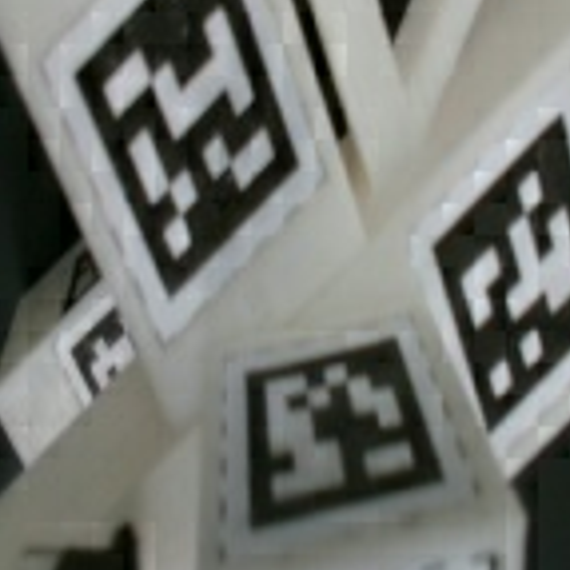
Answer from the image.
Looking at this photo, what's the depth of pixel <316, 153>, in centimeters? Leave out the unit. 8
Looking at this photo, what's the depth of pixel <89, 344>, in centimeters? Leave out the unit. 16
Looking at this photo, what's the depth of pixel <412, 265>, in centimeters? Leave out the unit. 9
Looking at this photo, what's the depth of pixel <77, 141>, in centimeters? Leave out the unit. 8
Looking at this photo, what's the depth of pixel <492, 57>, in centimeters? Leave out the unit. 9
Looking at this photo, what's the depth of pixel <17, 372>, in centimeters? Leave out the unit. 16
